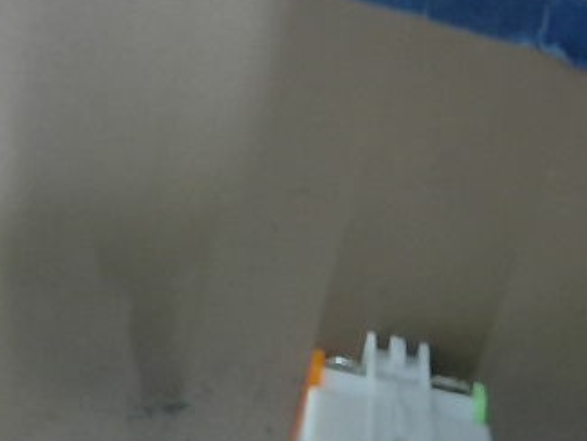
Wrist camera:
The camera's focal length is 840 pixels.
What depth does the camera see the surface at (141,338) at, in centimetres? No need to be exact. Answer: 16 cm.
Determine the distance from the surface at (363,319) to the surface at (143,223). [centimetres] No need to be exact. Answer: 4 cm.
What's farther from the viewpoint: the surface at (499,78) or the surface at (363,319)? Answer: The surface at (363,319).
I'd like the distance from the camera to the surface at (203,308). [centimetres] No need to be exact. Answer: 16 cm.
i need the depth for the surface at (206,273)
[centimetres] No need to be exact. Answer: 15 cm.
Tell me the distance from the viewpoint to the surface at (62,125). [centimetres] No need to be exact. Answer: 14 cm.
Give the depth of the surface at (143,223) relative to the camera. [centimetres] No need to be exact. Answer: 15 cm.
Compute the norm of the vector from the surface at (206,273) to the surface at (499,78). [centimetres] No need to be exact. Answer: 6 cm.
